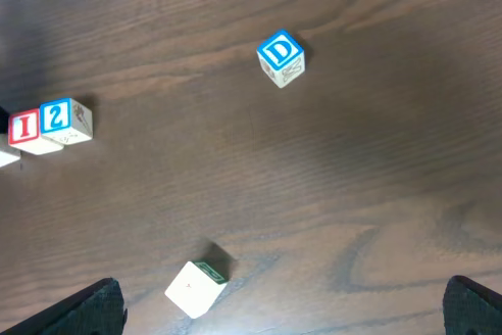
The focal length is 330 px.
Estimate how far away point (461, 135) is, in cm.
27.4
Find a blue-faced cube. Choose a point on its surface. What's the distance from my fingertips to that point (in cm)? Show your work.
Where the fingertips would meet: at (277, 304), depth ≈ 9.5 cm
Blue-faced cube: at (67, 124), depth ≈ 28.4 cm
Ahead = object depth − fingertip depth = 28.4 − 9.5 = 18.9 cm
Right of the fingertips ≈ -18.2 cm
Down from the fingertips ≈ -8.5 cm
Total distance = √(ahead² + right² + down²) = √(18.9² + (-18.2)² + (-8.5)²) = 27.6 cm
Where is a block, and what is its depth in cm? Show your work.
Position in the image: (280, 52)
Opposite edges: (268, 40), (296, 76)
Size in pixels = √((296 − 268)² + (76 − 40)²) = 46 px
Actual size ≈ 3.9 cm
Depth = focal length × actual size ÷ size in pixels = 330 × 3.9 ÷ 46 = 28.0 cm
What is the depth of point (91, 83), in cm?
32.7
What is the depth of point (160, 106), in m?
0.312
